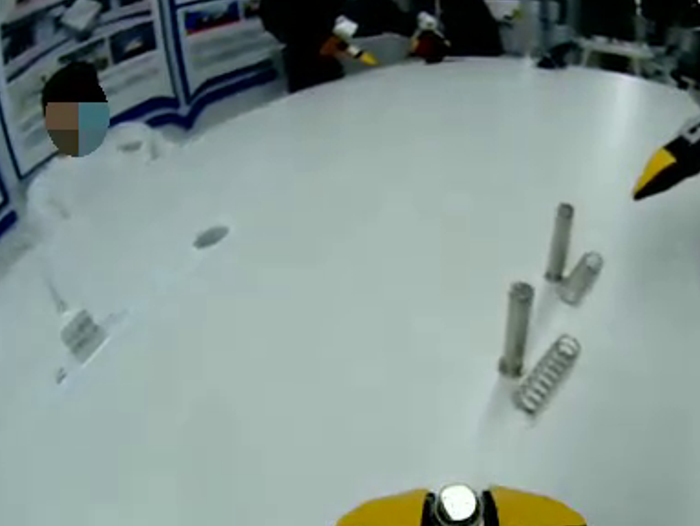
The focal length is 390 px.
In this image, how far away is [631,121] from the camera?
581mm

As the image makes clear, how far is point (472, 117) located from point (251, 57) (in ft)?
6.595

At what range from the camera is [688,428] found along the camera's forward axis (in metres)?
0.131

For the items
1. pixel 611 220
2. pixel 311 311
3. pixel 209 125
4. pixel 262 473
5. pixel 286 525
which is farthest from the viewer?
pixel 209 125

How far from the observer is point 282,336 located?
256mm

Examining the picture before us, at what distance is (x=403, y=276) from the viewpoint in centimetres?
28.2

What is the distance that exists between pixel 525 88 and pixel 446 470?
0.947 metres

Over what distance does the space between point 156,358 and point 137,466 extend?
0.293 ft

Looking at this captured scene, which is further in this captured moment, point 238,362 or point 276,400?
point 238,362

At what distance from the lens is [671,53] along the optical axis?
328.3 centimetres

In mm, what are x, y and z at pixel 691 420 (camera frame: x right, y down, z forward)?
(177, 82, 133)

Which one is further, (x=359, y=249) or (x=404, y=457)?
(x=359, y=249)

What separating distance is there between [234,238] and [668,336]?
38.4 centimetres

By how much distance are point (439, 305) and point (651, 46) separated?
5.707 m

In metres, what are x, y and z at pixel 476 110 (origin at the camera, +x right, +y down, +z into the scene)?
(0.218, -0.290, 0.657)

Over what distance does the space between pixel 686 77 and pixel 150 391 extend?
604.3 cm

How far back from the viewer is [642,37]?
339.7 centimetres

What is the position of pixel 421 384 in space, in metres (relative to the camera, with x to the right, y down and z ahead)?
(0.038, 0.066, 0.201)

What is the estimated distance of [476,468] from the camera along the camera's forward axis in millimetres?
154

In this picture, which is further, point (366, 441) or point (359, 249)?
point (359, 249)

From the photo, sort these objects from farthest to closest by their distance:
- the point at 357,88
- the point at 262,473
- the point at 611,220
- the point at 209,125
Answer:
the point at 209,125, the point at 357,88, the point at 611,220, the point at 262,473

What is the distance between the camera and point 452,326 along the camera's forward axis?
23.2cm

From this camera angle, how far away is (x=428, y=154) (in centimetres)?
48.5
